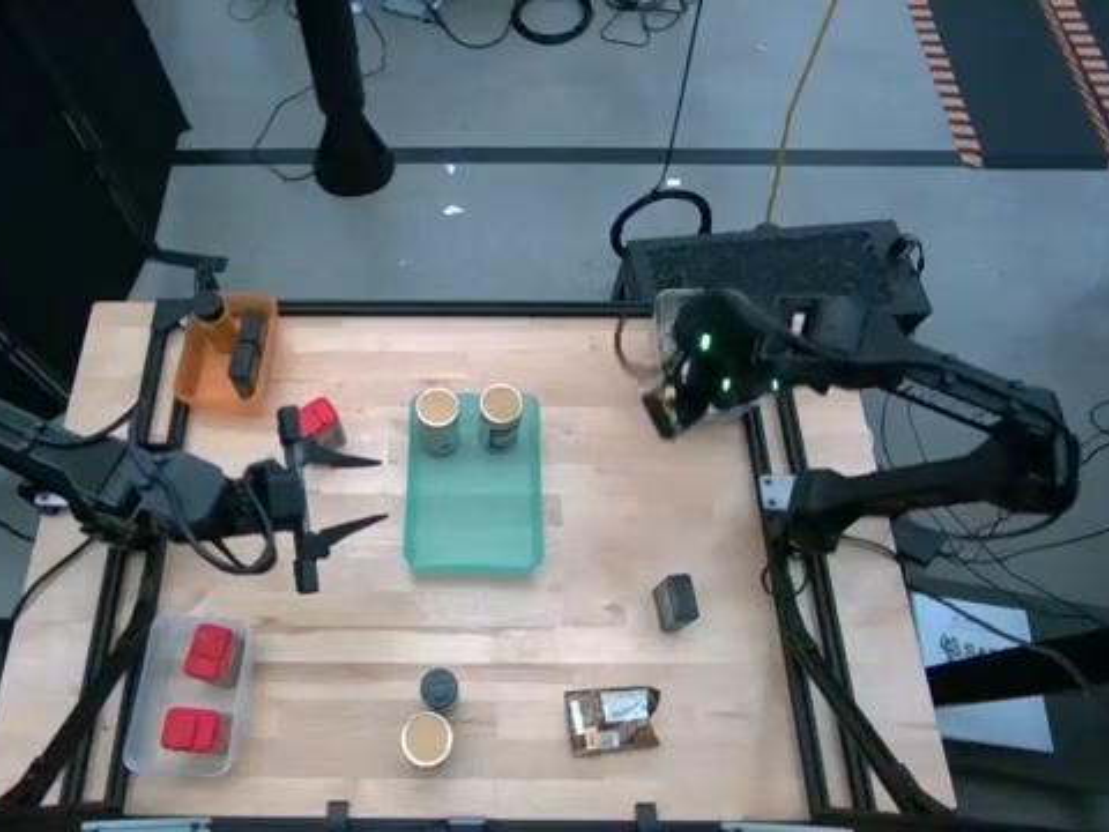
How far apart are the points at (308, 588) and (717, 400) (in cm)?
46.7
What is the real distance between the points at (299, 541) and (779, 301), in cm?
51.3
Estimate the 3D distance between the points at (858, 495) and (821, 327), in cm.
30.9
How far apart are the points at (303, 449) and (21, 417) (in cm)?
26.2
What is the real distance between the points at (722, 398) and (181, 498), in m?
0.546
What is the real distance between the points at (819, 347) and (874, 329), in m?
0.051
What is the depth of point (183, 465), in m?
0.619
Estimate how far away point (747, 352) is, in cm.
69.0
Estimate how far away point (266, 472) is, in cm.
64.8
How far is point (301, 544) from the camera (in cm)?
71.8
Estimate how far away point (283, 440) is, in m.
0.708
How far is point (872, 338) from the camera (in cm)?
63.8
